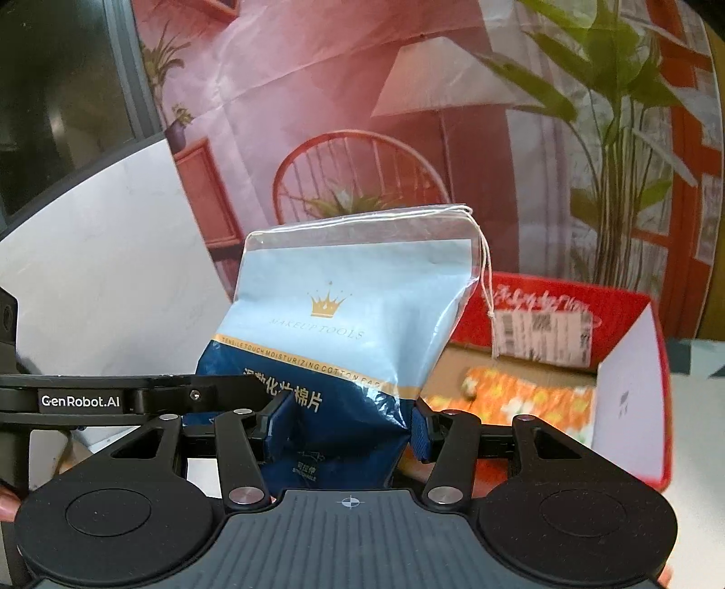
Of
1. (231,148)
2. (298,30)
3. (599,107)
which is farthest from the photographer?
(231,148)

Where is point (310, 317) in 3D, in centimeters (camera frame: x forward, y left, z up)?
(15.7, 1.7, -0.1)

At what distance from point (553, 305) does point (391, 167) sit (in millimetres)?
365

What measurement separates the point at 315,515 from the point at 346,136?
0.617 metres

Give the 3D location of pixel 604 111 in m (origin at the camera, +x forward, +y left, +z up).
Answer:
(0.311, -0.369, 0.294)

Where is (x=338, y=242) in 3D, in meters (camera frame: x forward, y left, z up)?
(0.161, 0.005, 0.036)

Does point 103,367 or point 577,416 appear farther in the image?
point 103,367

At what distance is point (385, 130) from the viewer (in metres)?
0.513

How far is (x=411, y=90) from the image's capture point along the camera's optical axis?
1.471 ft

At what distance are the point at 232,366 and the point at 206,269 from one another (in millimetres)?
950

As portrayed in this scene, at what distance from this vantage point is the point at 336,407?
129 mm

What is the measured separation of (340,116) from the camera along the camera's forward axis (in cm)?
53.3

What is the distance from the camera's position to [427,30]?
367mm

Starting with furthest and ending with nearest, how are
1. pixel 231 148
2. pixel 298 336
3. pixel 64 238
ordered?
pixel 64 238 > pixel 231 148 > pixel 298 336

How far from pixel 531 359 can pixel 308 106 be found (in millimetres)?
569

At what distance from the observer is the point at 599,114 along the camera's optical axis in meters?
0.319

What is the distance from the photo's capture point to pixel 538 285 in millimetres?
336

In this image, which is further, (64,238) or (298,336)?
(64,238)

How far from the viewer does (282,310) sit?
169 millimetres

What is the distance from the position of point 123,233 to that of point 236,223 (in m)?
0.498

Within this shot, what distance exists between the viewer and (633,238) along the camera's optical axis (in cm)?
38.4

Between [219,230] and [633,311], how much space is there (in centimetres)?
92.7

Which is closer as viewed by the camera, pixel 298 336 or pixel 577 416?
pixel 298 336
